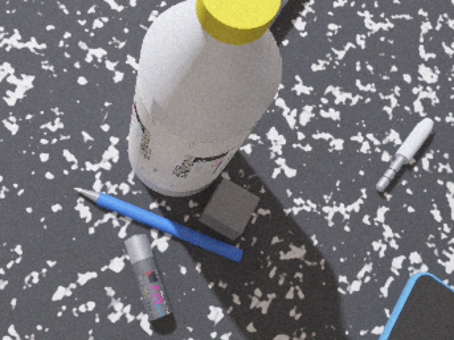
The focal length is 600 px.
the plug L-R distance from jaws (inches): right by 4.9
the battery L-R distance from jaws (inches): left by 1.9
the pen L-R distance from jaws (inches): left by 1.4
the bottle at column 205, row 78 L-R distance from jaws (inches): left by 0.4
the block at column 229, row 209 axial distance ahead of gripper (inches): 9.3
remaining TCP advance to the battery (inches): 8.3
